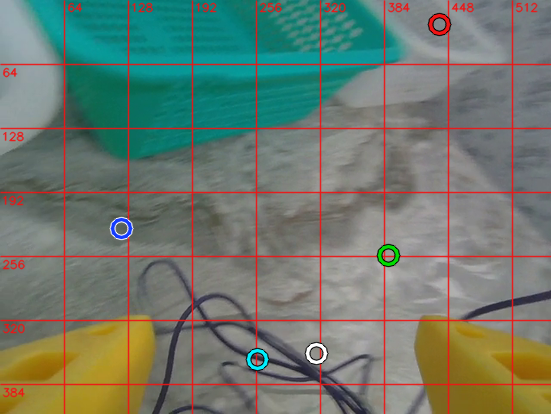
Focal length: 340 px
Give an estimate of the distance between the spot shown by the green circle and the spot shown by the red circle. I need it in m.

0.375 m

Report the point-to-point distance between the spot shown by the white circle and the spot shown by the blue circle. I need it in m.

0.142 m

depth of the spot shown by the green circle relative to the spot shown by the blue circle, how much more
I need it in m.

0.087 m

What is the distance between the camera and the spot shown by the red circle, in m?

0.472 m

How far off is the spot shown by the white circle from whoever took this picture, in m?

0.212 m

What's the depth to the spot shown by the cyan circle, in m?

0.195 m

